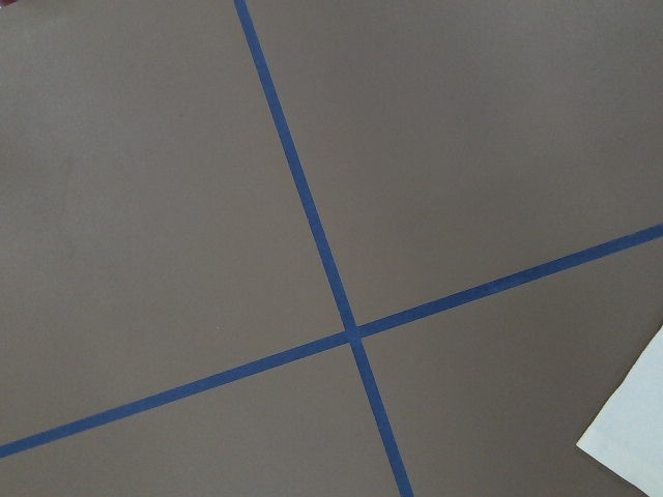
Relative to the camera, point (211, 220) sits at a depth of 411 millimeters.
The depth at point (176, 302) is 406 millimeters.
Point (522, 373) sits 376 millimeters from the camera.
